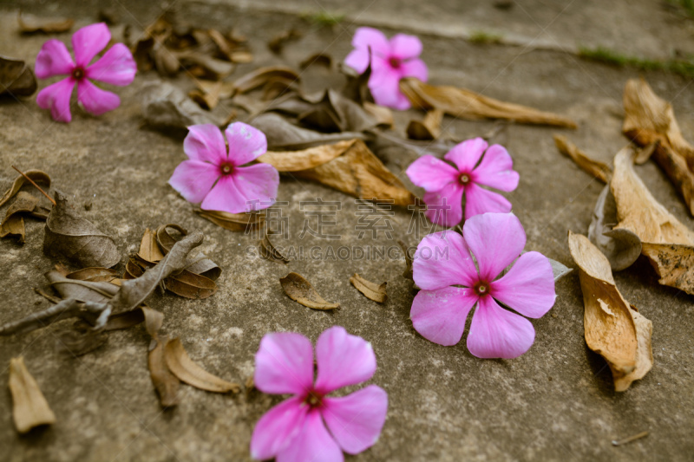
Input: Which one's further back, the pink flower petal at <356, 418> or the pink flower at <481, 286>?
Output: the pink flower
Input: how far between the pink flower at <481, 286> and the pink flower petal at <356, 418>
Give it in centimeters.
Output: 5.7 cm
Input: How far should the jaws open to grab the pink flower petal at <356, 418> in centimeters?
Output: 1.6 cm
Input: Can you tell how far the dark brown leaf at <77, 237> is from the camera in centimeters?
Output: 16.7 cm
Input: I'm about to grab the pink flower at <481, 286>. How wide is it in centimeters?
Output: 4.0 cm
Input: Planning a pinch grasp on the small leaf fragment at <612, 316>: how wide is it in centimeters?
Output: 1.6 cm
